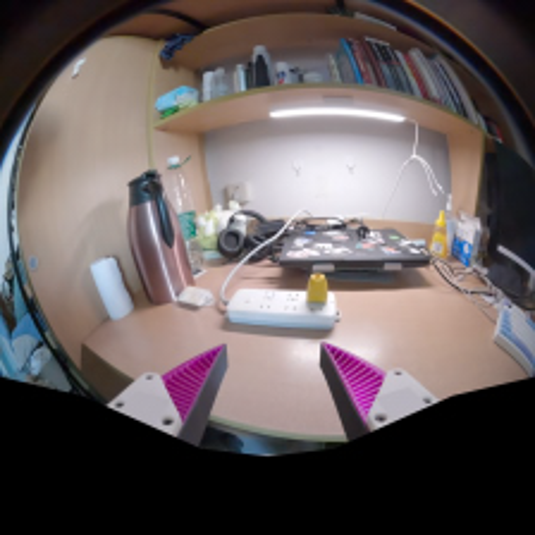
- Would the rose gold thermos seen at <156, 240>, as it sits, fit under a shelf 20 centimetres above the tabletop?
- No
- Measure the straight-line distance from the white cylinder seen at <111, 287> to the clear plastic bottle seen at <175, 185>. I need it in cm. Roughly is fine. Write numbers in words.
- Thirty-one centimetres
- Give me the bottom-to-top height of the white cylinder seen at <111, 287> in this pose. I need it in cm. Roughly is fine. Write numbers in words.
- Thirteen centimetres
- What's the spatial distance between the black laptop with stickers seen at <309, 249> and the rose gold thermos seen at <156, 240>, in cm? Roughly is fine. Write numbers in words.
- Thirty-three centimetres
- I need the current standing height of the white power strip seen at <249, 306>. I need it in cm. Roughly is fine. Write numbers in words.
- Three centimetres
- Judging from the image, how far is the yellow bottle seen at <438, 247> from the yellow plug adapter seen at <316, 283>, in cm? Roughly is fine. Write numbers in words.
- Forty-six centimetres
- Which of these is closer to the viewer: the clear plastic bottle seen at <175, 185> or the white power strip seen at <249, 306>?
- The white power strip
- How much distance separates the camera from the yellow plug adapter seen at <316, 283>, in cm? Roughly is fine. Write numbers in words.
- Thirty-one centimetres
